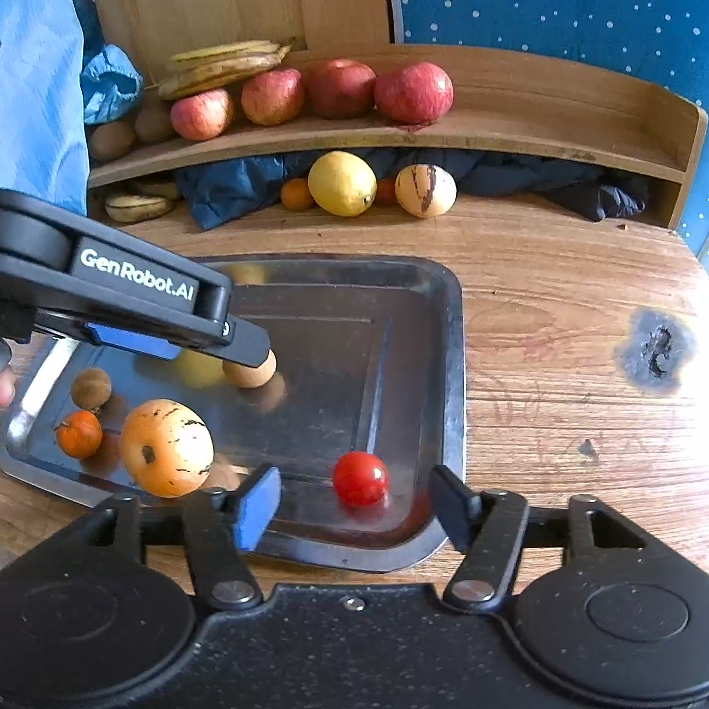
Q: Is the lemon or the orange striped fruit the nearer one?
A: The orange striped fruit
Q: What's the grasp width for the red cherry tomato (cm)?
A: 2.4 centimetres
